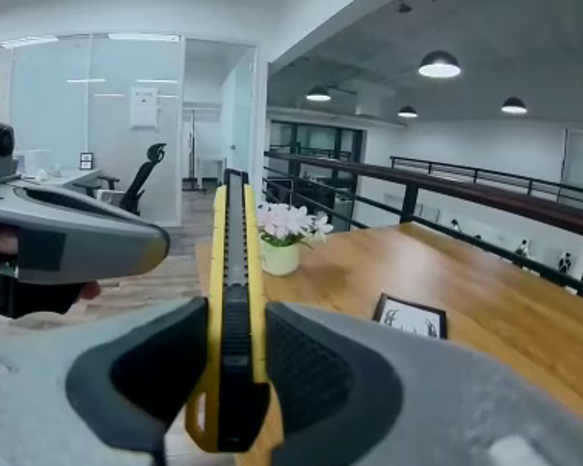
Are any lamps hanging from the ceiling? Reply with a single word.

Yes

How much distance separates the camera from the spot at column 176, row 27 in feet? Roughly is fine. Digits only.

6

So how far away from us is the spot at column 343, row 145 in this picture in feet? Roughly is fine. Digits only.

23

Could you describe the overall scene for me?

This is an indoor office-like space seen from a gripper holding a yellow and black utility knife. A wooden table with a potted bunch of flowers and a small black-framed picture is on the right, next to a dark railing. On the left there is a white desk with a black office chair in front of glass partitions, and dome-shaped lamps hang from the ceiling.

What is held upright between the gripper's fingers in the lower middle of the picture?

It is a yellow and black utility knife.

